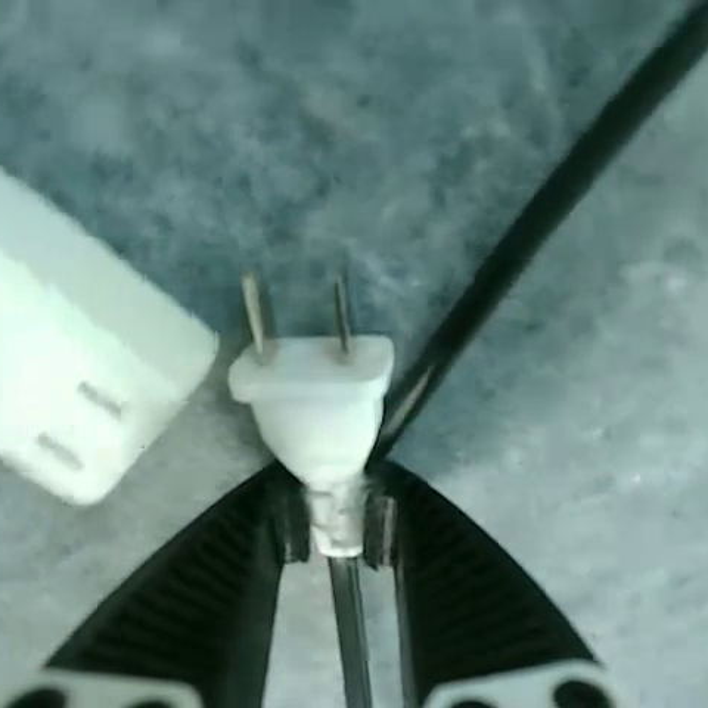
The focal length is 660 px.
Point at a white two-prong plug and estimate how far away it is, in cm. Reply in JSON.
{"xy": [313, 390], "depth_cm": 9.1}
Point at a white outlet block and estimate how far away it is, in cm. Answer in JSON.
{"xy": [27, 335], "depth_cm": 8.2}
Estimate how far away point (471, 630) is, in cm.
8.6
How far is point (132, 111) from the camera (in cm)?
8.8
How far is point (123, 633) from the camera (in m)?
0.082
